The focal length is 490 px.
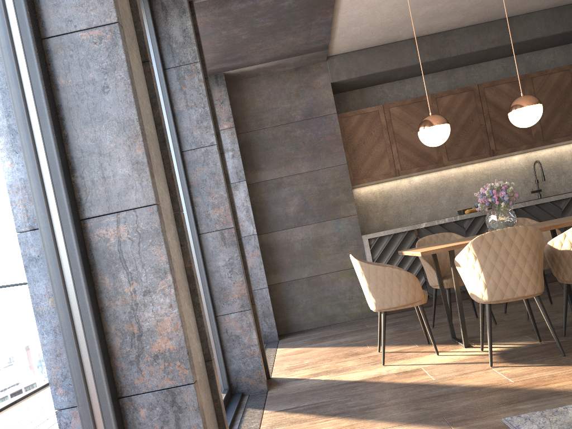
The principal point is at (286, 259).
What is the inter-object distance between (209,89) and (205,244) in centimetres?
126

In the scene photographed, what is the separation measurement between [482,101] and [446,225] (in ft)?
5.10

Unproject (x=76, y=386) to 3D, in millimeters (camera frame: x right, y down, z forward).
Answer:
(-619, 373, 1455)

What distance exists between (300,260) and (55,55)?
14.1ft

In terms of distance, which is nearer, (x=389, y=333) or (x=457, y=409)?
(x=457, y=409)

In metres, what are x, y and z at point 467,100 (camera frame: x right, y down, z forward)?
(2.13, -1.87, 5.80)

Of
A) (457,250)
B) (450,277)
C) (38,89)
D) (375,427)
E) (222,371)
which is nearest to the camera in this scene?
(38,89)

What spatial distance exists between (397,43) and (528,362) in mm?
4093

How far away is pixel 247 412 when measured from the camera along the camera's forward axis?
3146mm

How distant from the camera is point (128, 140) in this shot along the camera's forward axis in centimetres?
161

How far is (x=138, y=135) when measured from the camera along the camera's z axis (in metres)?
1.61

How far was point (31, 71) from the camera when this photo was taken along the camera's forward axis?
1.55m

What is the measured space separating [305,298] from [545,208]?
291 cm

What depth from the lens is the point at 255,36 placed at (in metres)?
4.67

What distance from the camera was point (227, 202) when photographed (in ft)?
11.5

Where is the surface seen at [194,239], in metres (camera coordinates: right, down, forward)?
(-0.65, -0.14, 3.47)

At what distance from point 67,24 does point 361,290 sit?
458 cm

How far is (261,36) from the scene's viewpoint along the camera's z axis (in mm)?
4687

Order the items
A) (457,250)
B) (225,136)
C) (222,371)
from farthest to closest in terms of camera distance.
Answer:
(225,136) → (457,250) → (222,371)

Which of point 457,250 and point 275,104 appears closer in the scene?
point 457,250

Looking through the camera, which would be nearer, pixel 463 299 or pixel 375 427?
pixel 375 427

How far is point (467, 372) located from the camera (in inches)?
120

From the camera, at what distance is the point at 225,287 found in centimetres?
353
